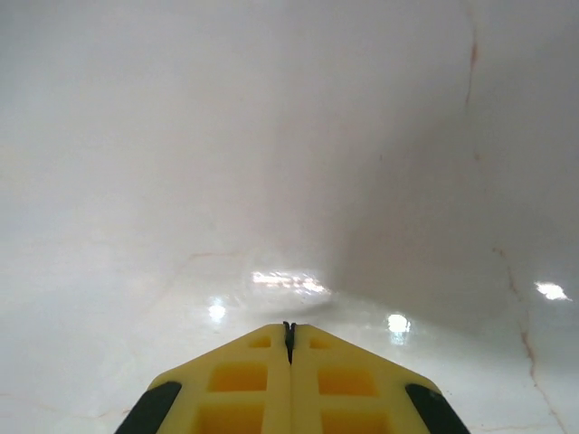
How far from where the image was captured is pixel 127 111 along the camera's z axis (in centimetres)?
12.2

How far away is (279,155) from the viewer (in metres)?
0.105

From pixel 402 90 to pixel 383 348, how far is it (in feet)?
0.244

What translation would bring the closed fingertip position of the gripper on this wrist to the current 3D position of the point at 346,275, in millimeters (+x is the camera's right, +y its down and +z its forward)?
(16, -16, 13)

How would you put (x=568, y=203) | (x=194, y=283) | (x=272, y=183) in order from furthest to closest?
(x=194, y=283), (x=272, y=183), (x=568, y=203)

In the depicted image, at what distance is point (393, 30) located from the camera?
0.280 ft

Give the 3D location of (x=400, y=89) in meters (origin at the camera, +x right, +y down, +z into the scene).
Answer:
(0.028, -0.032, 0.088)

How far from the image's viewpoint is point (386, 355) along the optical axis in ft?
0.356

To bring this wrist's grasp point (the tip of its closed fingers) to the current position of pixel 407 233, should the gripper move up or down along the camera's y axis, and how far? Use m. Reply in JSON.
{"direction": "up", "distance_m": 0.029}

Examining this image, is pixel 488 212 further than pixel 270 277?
No

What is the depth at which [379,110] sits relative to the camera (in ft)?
0.300

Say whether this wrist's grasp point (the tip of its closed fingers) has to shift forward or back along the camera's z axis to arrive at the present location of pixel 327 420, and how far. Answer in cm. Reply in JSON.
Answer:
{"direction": "back", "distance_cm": 3.6}

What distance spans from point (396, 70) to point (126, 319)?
5.52 inches

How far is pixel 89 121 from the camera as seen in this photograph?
0.130m

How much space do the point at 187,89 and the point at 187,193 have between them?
0.110 ft

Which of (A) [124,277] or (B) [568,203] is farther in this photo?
(A) [124,277]

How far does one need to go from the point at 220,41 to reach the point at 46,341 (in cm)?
17.2

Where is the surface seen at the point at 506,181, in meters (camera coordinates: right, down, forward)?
(0.052, -0.009, 0.085)

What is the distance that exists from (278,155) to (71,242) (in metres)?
0.105

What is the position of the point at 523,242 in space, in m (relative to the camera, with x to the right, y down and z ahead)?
(0.058, 0.006, 0.086)

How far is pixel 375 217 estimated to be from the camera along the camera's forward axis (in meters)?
0.099

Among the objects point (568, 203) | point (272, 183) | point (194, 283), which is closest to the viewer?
point (568, 203)

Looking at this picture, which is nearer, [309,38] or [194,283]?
[309,38]

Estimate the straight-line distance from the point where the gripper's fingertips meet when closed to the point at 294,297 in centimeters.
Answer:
2.3

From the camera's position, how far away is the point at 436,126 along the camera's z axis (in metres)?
0.087

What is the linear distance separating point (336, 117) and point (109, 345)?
142mm

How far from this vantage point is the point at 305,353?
7.5 centimetres
